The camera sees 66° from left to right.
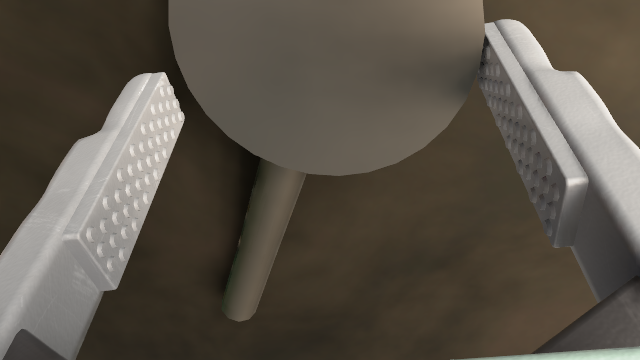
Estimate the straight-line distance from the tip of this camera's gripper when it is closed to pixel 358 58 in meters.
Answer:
0.016

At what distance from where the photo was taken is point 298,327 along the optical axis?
9.73 inches

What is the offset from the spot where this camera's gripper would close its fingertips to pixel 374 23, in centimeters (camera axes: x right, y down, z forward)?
(1.2, -0.8, -1.8)

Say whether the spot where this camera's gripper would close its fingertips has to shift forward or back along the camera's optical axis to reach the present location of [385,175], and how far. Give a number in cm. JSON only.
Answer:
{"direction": "forward", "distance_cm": 4.9}

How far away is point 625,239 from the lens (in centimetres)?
6.7

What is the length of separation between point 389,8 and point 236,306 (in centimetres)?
14.6

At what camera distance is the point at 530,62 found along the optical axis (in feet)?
0.339

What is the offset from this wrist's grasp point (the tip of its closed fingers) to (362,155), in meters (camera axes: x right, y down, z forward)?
(0.011, 0.021, 0.003)

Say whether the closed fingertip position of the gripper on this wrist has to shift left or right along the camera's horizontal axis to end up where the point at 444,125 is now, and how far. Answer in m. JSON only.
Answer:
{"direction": "right", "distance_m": 0.031}

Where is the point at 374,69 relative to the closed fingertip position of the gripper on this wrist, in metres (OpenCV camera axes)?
(0.013, 0.001, -0.012)

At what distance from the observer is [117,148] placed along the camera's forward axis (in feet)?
0.347

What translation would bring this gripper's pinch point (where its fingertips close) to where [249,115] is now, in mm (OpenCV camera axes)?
(-19, 11, 2)

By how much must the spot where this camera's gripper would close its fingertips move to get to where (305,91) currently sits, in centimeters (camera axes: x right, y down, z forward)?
(-0.4, 0.5, -0.5)

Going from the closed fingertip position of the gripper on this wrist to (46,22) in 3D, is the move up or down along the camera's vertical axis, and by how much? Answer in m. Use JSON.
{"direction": "up", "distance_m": 0.019}

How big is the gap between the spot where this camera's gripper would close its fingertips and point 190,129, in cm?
6.0

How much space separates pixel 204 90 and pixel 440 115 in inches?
2.44

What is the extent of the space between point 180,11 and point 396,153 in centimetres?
6.5

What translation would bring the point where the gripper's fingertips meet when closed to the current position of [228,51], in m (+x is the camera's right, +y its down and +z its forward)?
(-0.023, -0.004, -0.008)

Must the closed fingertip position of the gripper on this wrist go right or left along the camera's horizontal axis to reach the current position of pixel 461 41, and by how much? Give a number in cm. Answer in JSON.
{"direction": "right", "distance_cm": 3.2}

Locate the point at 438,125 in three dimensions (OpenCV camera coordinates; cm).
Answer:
(3.0, -1.4, 12.6)
